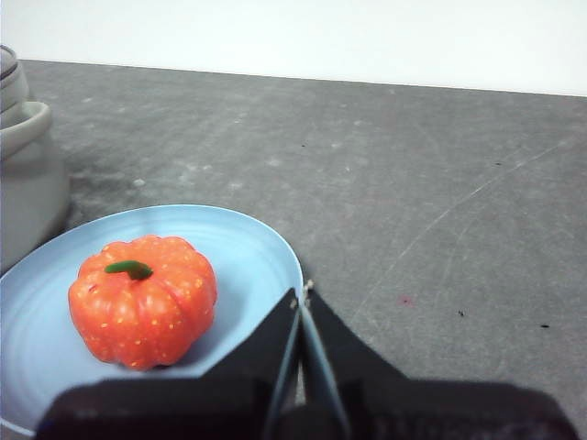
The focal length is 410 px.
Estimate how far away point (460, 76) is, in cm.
69.9
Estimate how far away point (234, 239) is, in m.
0.336
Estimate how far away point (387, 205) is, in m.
0.396
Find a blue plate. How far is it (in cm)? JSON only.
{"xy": [48, 359], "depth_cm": 24.8}
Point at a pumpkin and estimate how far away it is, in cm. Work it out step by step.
Pixel: (141, 295)
Endpoints: (131, 242), (157, 364)
Apparent span = sqrt((157 - 131)^2 + (364 - 242)^2) = 125 px
True span ≈ 7.4 cm
Distance from the camera = focal length * true span / apparent span = 410 * 7.4 / 125 = 24.3 cm
